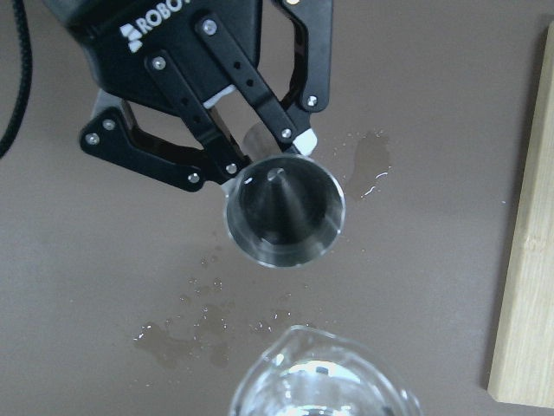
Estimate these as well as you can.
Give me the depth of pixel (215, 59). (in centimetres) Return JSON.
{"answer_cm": 17.5}
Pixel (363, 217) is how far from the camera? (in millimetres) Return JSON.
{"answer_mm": 359}
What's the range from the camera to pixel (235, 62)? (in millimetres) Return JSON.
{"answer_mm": 176}
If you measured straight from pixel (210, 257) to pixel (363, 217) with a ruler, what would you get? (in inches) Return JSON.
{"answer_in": 5.6}
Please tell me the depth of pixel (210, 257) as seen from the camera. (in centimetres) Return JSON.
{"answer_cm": 36.7}
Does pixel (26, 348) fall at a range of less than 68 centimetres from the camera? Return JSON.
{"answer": true}
